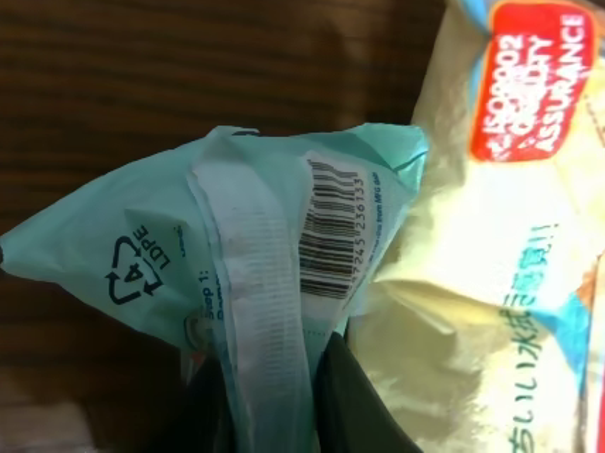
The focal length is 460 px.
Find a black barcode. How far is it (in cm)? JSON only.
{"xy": [330, 226], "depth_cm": 8.0}
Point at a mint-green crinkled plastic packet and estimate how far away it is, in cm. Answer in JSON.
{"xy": [219, 242], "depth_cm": 7.1}
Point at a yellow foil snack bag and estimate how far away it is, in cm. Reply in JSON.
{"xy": [566, 113], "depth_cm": 8.8}
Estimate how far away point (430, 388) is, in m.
0.095
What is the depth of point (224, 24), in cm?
10.8
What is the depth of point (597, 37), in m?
0.083
